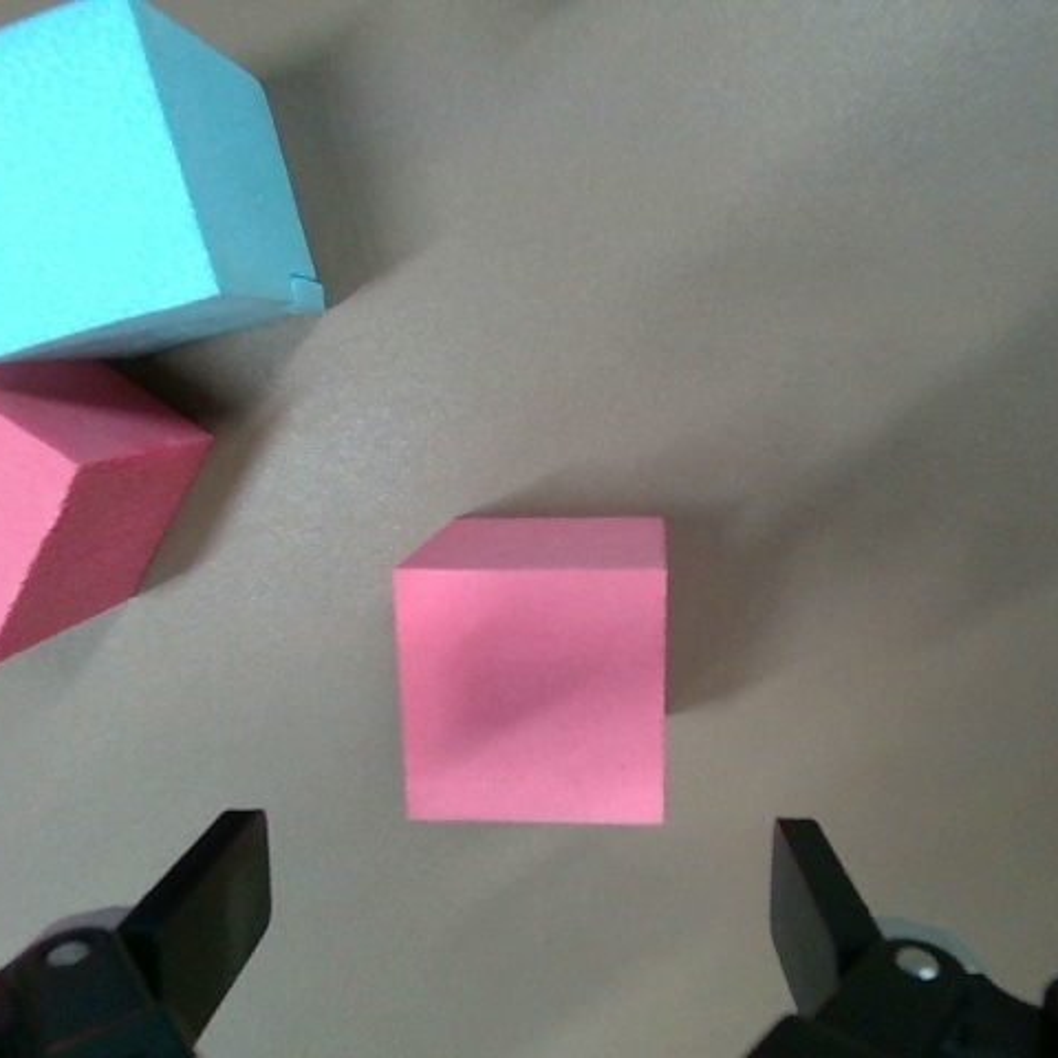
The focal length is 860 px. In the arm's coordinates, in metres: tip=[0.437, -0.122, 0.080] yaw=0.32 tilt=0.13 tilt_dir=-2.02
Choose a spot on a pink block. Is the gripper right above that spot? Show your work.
Pink block: pixel (532, 664)
Spot straight below the gripper: (542, 787)
Gap right in the image ≈ -0.002 m
Gap up in the image ≈ 0.029 m
Image right, in the arm's axes = (cos(yaw), sin(yaw)) = (cos(0.32), sin(0.32)) = (0.949, 0.315)
Image up, in the arm's axes = (-sin(yaw), cos(yaw)) = (-0.315, 0.949)
Move = gap right * image right + gap up * image up = -0.002 * (0.949, 0.315) + 0.029 * (-0.315, 0.949) = (-0.011, 0.027) m
New position = tip + move = (0.437, -0.122) + (-0.011, 0.027) = (0.426, -0.095) m
Distance to move = sqrt((-0.011)^2 + 0.027^2) = 0.029 m
Lined up (within 0.02 m)? 0.029 >= 0.02, so no
